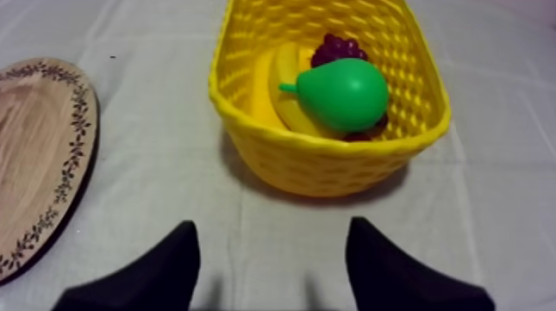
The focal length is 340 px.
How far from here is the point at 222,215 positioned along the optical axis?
27.9cm

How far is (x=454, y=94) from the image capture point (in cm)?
38.0

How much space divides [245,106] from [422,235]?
0.205 meters

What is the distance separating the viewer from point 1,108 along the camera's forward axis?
0.320m

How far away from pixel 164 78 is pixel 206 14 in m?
0.129

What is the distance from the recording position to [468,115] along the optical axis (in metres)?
0.363

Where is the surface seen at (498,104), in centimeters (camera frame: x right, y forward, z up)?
(29.9, 38.0, 7.0)

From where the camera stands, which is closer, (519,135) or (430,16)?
(519,135)

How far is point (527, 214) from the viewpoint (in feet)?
0.971

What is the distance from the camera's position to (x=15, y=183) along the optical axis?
0.889ft

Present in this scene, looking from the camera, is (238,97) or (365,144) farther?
(238,97)

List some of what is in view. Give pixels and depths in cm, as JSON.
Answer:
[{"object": "grey-white cloth", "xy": [504, 208], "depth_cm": 29.8}, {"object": "yellow toy banana", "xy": [273, 83], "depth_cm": 33.6}, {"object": "smooth green toy pear", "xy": [345, 92], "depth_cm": 26.4}, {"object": "yellow lattice-walled basket", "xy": [332, 170], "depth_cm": 22.9}]

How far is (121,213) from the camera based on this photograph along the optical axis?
27.1cm

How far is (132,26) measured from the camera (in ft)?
1.328

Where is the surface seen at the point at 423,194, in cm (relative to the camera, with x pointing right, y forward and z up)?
(14.1, 30.2, -3.8)

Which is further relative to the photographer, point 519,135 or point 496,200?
point 519,135

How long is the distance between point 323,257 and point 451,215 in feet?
0.444

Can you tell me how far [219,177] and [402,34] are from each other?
23.4 cm
